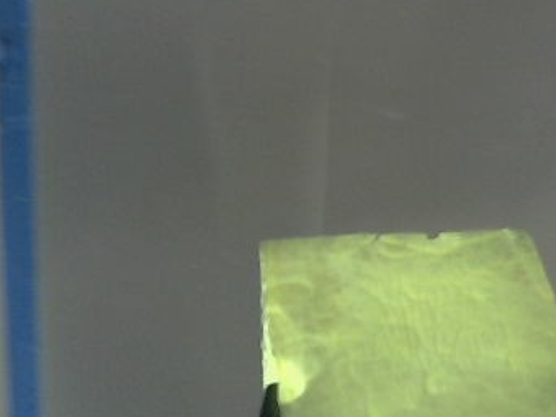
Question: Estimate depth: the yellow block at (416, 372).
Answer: Approximately 5.4 in.

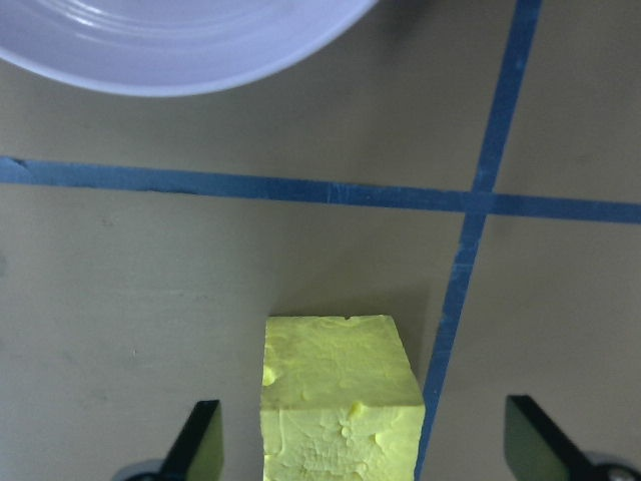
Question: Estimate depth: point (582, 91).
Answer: Approximately 7.4 in.

